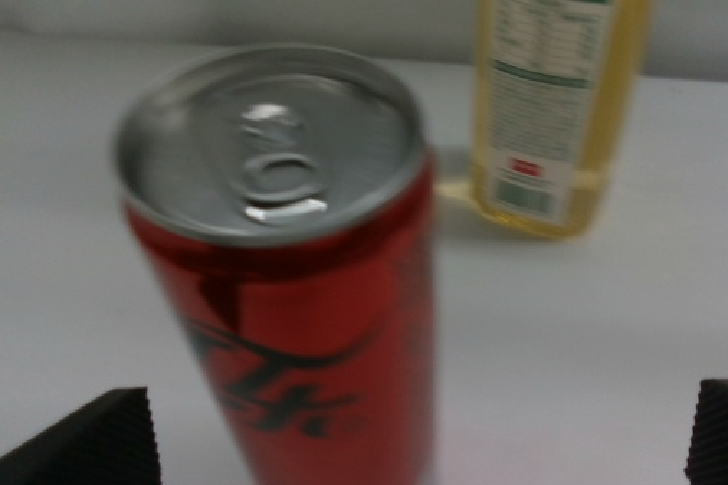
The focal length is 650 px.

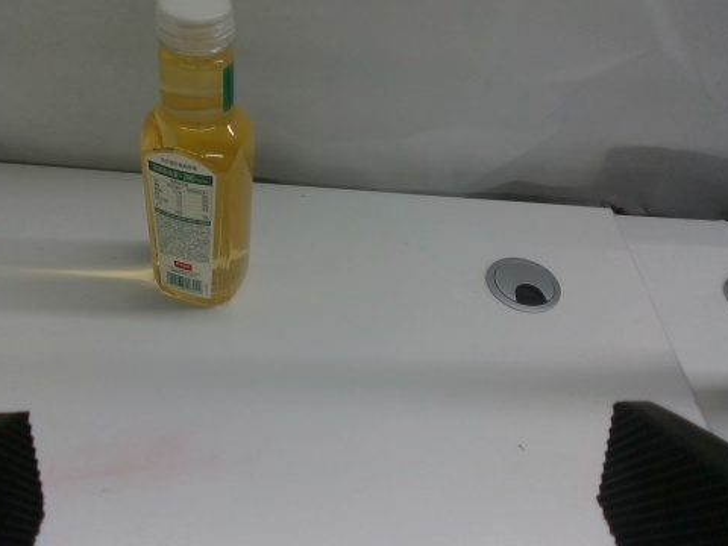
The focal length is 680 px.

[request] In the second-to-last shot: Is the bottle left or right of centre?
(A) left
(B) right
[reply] (B)
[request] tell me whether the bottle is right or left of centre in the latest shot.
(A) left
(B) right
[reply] (A)
